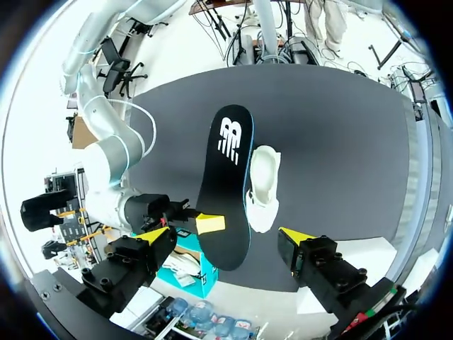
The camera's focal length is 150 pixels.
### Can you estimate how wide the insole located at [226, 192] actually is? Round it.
6 centimetres

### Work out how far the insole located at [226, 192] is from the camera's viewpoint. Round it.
20 centimetres

